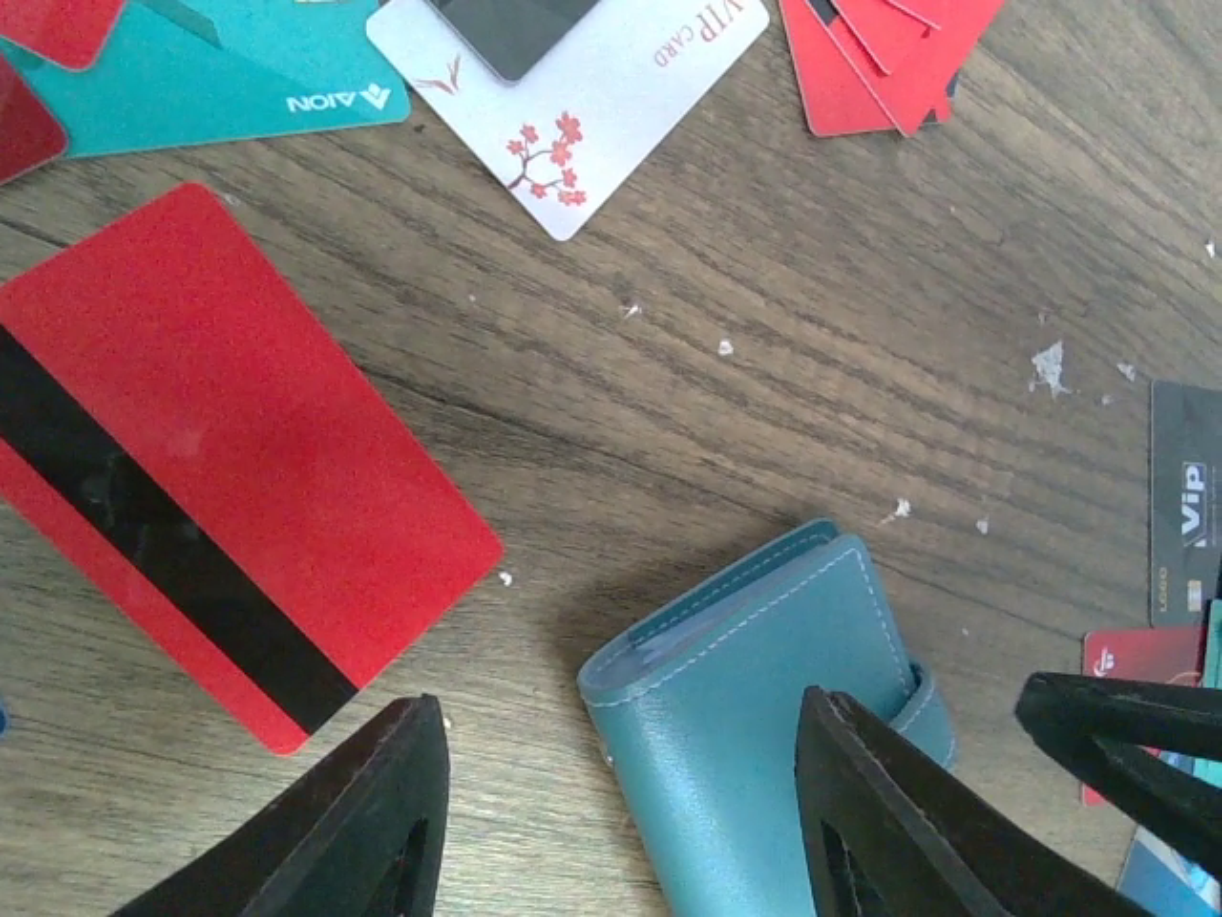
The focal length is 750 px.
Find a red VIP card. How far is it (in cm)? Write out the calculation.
Location: (197, 444)
Edges: (41, 267), (386, 663)
Span in pixels = sqrt((386 - 41)^2 + (663 - 267)^2) = 525 px
Physical span ≈ 8.5 cm
Depth = focal length * physical span / span in pixels = 750 * 8.5 / 525 = 12.1 cm
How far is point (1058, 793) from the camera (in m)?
0.227
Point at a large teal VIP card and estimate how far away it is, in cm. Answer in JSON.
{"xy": [188, 71], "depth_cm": 12.4}
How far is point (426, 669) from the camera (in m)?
0.140
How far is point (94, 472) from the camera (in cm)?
11.7
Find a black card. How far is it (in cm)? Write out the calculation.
Location: (1186, 415)
Edges: (1185, 386), (1185, 623)
Span in pixels = 623 - 386 = 237 px
Physical span ≈ 8.4 cm
Depth = focal length * physical span / span in pixels = 750 * 8.4 / 237 = 26.6 cm
